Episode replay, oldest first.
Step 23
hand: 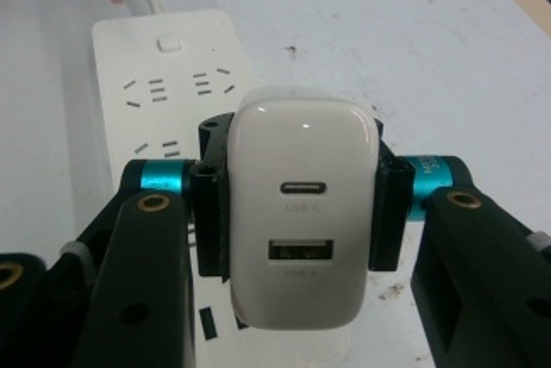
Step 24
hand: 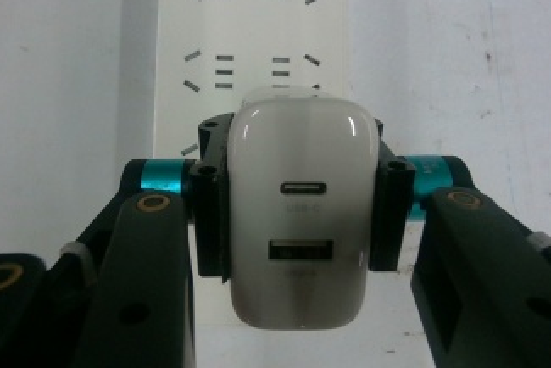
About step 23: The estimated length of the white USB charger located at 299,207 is 5.8 cm.
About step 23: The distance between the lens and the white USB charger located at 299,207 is 8.7 cm.
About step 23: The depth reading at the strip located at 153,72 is 21.2 cm.
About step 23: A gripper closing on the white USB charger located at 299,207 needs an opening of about 3.3 cm.
